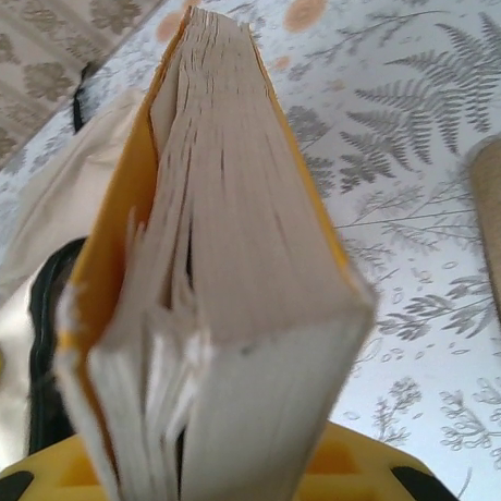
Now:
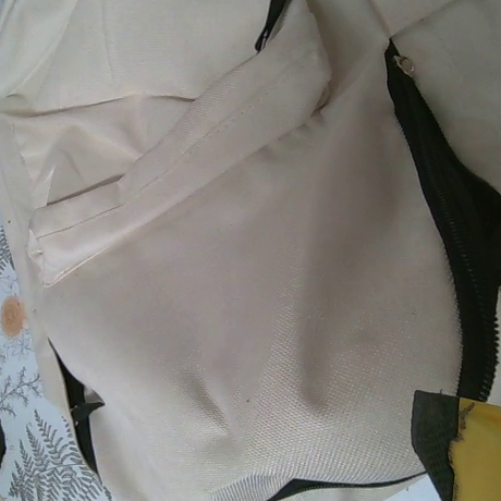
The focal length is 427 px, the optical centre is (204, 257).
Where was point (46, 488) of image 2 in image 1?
out of view
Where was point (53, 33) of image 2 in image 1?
[23, 224]
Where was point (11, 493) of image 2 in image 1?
out of view
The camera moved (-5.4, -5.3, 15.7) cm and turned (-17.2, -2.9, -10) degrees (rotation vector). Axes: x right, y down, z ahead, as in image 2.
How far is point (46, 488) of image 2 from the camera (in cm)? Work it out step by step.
In image 1: out of view, so can't triangulate
Depth ≈ 35.8 cm
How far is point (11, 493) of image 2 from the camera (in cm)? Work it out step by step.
In image 1: out of view, so can't triangulate
Depth ≈ 38.6 cm
